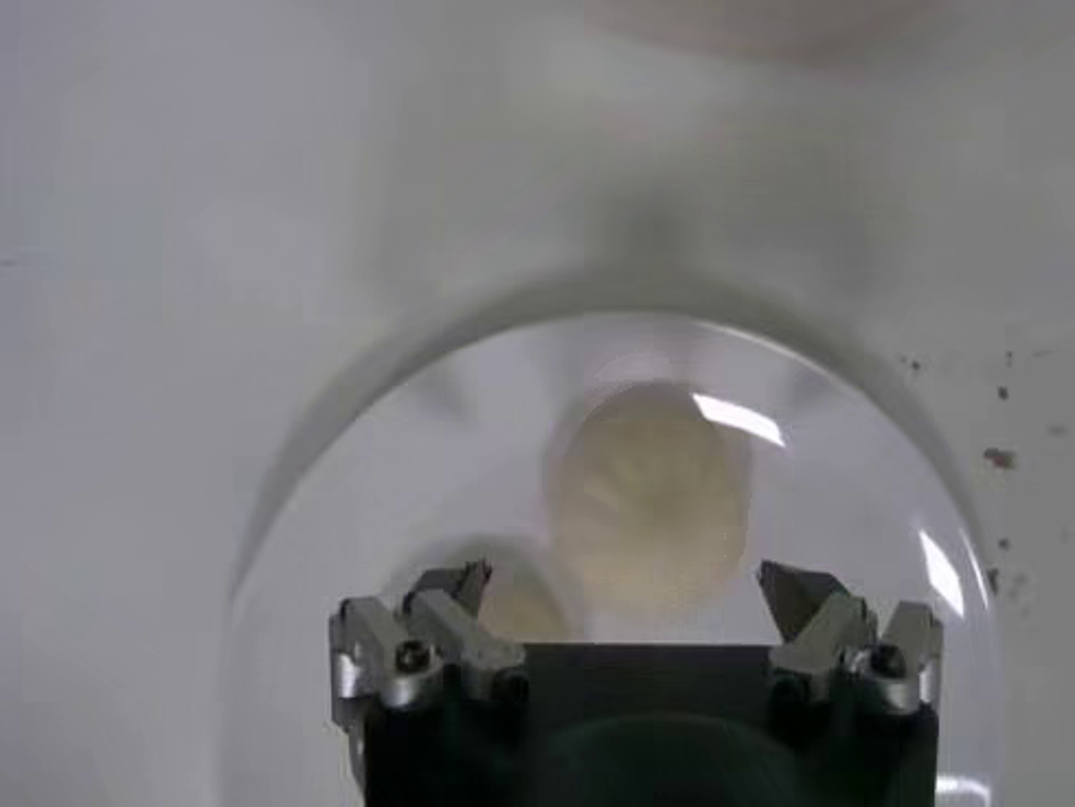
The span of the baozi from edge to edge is 83 mm.
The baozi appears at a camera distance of 297 mm.
